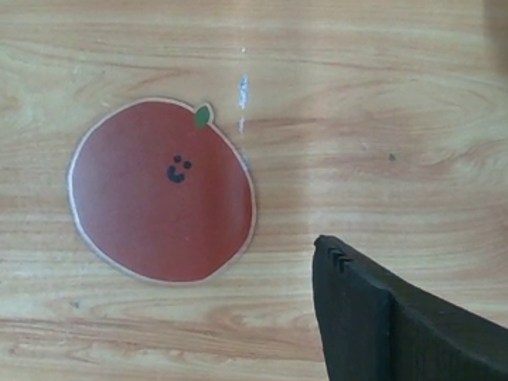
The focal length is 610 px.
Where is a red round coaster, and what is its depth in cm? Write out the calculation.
Position in the image: (162, 191)
Edges: (108, 117), (213, 273)
Size in the image = sqrt((213 - 108)^2 + (273 - 117)^2) = 188 px
Real size ≈ 8.7 cm
Distance from the camera = focal length * real size / size in the image = 610 * 8.7 / 188 = 28.2 cm
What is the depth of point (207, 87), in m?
0.276
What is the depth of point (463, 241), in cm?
26.8
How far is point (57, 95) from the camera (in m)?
0.283
